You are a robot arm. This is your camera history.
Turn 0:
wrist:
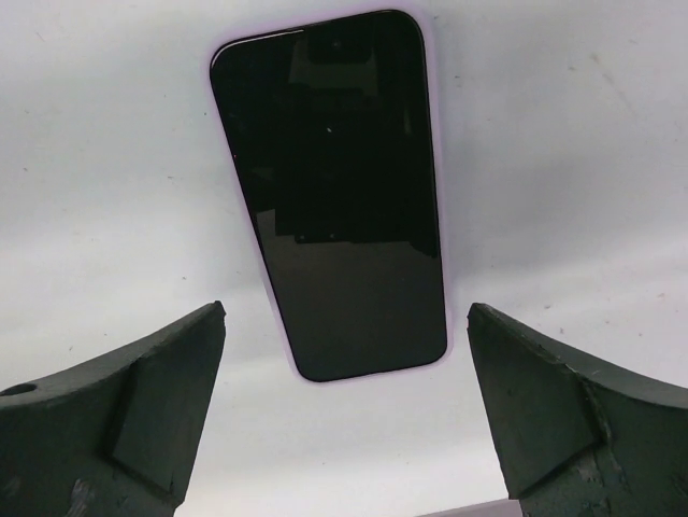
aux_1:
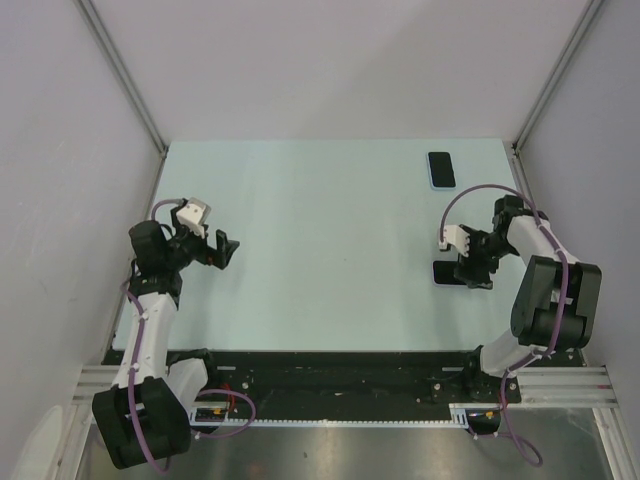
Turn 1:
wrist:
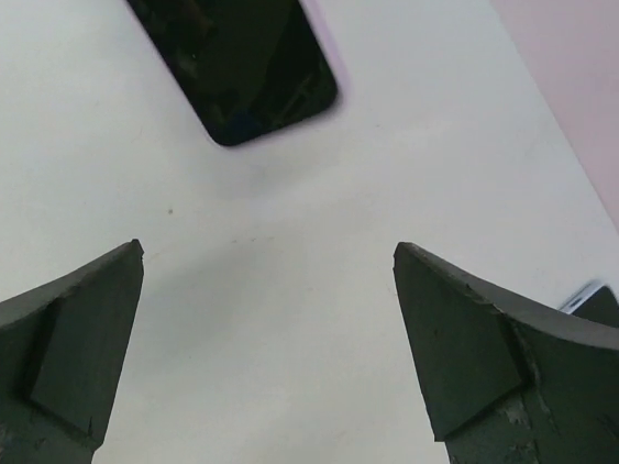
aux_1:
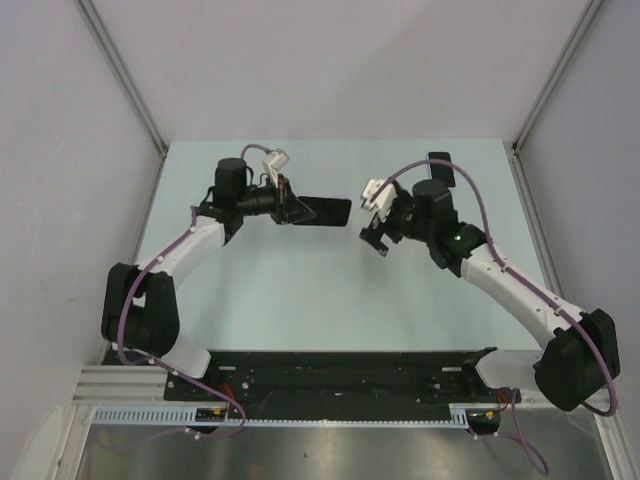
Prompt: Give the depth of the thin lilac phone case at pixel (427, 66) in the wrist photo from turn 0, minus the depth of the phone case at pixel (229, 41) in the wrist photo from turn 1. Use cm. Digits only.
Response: -3.8

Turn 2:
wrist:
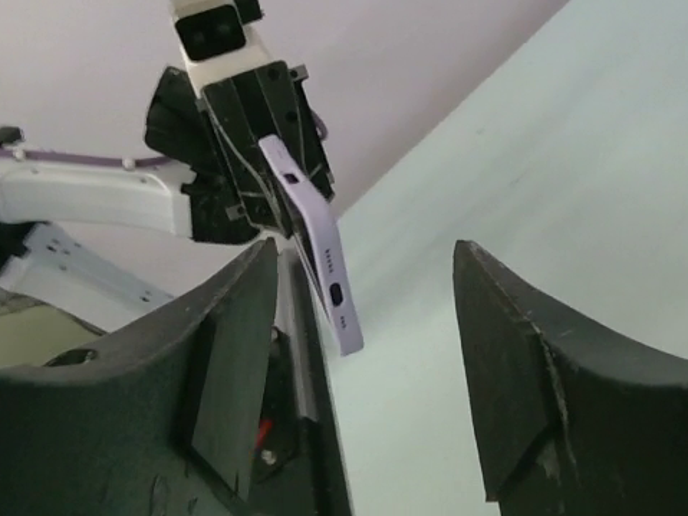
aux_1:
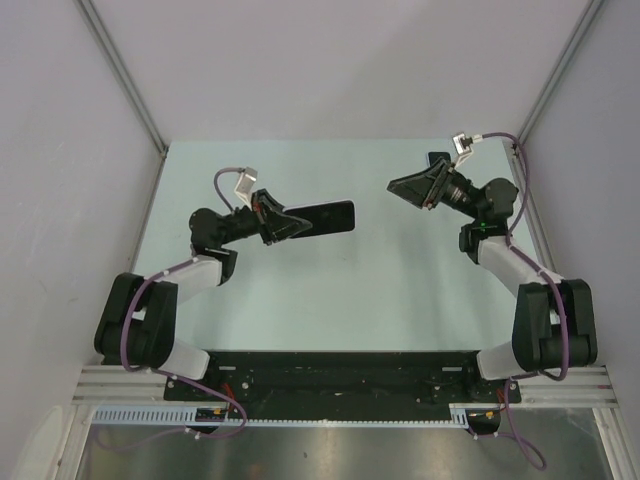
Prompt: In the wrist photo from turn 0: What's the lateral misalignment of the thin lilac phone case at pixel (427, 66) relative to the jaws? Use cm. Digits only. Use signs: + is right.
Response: +2.8

